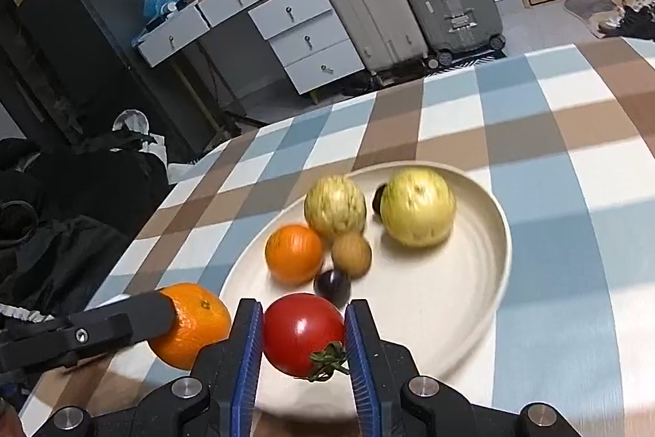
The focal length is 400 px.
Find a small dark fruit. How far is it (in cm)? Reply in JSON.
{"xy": [332, 283], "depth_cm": 25.3}
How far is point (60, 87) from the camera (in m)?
2.317
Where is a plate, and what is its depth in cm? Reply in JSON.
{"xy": [435, 301], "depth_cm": 22.4}
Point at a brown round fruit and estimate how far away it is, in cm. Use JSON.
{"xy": [353, 254], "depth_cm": 26.2}
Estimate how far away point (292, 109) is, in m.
2.239
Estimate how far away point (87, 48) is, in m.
2.022
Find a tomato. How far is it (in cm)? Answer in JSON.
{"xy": [303, 327], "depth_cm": 12.8}
